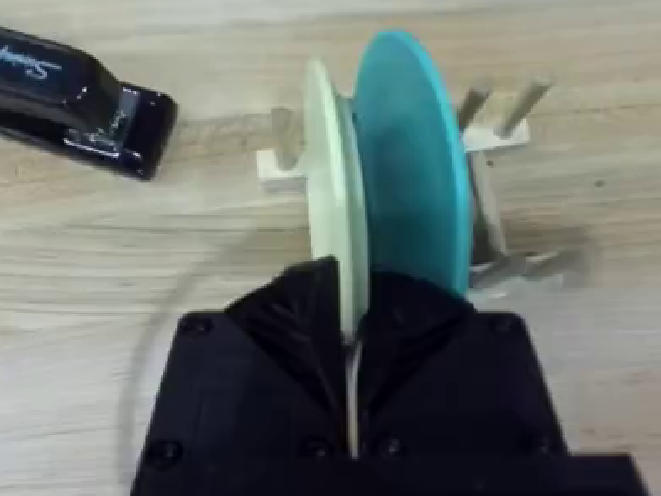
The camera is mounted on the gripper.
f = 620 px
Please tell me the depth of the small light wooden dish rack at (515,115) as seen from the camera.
It's about 10.6 inches away.

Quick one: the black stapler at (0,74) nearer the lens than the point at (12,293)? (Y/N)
Y

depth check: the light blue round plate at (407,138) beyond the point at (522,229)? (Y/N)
N

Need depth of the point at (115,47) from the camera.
Maybe 11.8 inches.

